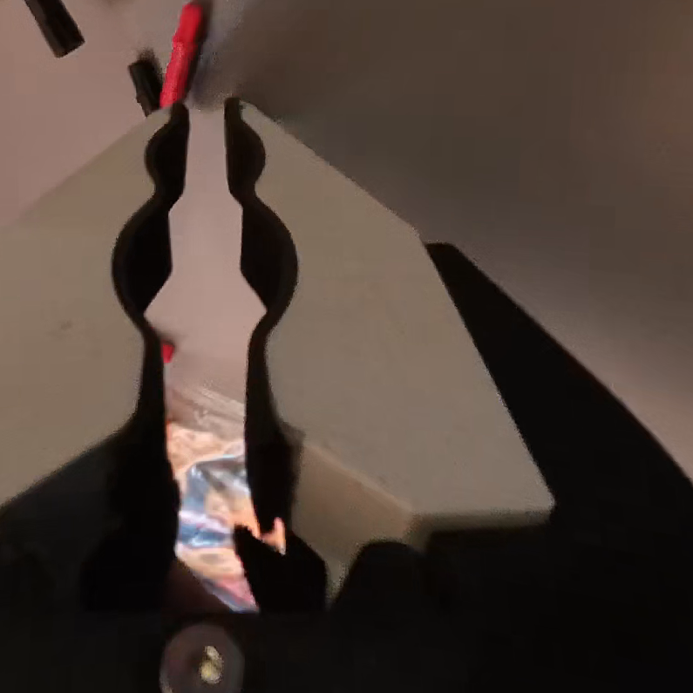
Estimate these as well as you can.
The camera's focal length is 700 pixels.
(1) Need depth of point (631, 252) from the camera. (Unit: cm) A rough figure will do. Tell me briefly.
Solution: Point (631, 252) has a depth from the camera of 14 centimeters.
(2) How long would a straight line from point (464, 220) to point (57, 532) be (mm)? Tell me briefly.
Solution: The Euclidean distance from point (464, 220) to point (57, 532) measures 103 millimeters.
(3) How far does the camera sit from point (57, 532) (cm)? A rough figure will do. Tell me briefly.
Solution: From the lens, point (57, 532) is about 7 centimeters away.
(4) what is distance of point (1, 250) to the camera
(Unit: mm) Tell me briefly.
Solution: From where the picture was taken, point (1, 250) is about 86 millimeters away.
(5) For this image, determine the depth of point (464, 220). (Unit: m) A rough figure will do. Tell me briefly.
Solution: The z-distance from the camera to point (464, 220) is 0.15 meters.
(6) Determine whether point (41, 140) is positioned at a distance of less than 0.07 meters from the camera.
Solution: No.
